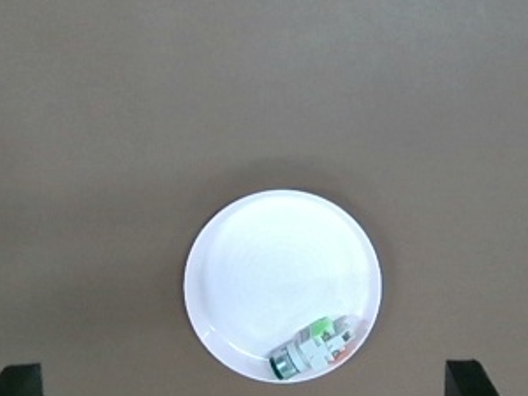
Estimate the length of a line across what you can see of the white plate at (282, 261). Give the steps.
Real size ~ 18.2 cm
Opposite edges: (190, 316), (371, 247)
Size in the image = sqrt((371 - 190)**2 + (316 - 247)**2) = 194 px
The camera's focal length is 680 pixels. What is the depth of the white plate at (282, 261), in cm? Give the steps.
Depth = focal length * real size / size in the image = 680 * 18.2 / 194 = 63.8 cm
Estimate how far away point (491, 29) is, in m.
0.637
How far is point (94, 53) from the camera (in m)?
0.636
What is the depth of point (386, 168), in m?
0.645
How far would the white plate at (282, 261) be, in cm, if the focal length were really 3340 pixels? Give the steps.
Depth = focal length * real size / size in the image = 3340 * 18.2 / 194 = 313.3 cm
